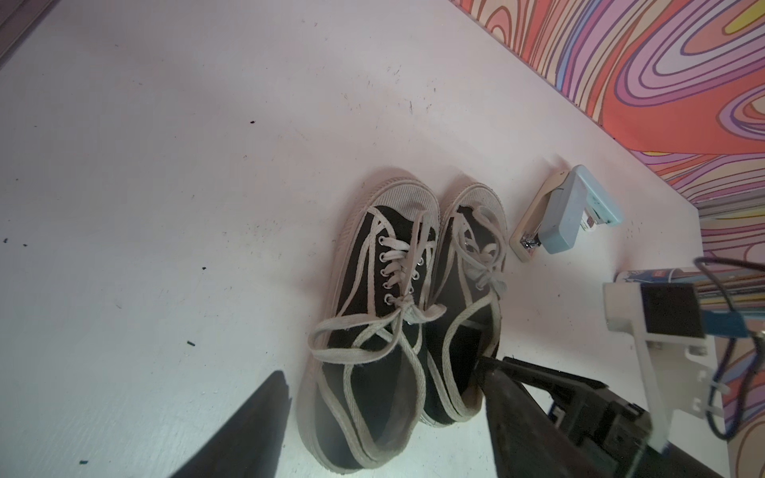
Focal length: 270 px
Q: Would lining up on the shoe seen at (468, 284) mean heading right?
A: Yes.
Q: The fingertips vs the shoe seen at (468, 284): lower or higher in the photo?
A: Lower.
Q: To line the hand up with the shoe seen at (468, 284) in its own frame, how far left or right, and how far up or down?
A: 7.7cm right / 5.8cm down.
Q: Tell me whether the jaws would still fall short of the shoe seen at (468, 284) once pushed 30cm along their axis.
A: No.
